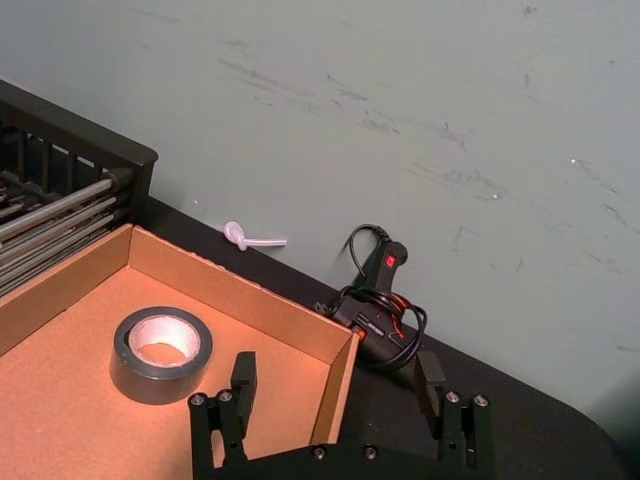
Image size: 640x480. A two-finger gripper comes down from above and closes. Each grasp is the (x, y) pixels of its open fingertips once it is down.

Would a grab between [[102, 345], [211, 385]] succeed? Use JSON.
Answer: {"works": true}

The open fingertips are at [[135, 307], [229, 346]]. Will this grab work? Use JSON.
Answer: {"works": false, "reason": "slips"}

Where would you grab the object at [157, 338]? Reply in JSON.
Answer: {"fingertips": [[92, 352], [223, 368]]}

